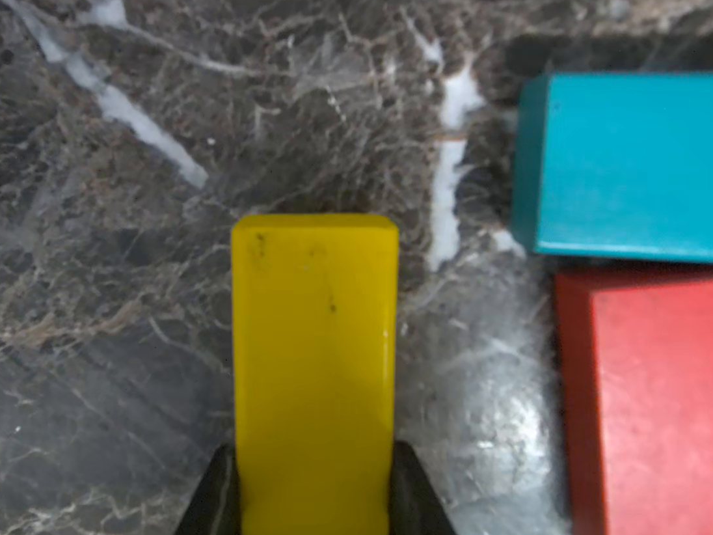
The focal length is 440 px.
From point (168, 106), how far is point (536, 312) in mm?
90

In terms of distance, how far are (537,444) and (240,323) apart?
0.232 ft

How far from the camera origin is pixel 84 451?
11.0 centimetres

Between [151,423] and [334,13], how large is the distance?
0.326ft

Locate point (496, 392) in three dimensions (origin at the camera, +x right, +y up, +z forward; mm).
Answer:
(29, -25, 104)

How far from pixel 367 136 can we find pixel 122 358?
7.7 centimetres

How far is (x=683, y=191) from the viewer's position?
81 mm

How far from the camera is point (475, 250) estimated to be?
97 mm

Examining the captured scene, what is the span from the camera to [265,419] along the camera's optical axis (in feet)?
0.272

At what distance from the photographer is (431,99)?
9.0 centimetres

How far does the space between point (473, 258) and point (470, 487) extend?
49 millimetres

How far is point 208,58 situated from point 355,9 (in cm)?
3.3

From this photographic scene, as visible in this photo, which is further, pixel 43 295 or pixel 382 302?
pixel 43 295

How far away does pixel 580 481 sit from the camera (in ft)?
0.333

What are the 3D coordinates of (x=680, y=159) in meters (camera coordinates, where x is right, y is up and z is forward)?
(0.054, 0.018, 0.080)

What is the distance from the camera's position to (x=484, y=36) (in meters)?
0.087

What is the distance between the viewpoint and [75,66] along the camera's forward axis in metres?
0.089

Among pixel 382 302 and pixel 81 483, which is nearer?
pixel 382 302

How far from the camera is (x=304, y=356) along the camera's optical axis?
8.1 centimetres

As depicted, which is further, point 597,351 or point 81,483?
point 81,483

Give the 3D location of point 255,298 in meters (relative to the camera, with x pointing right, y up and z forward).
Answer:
(-0.018, -0.005, 0.077)
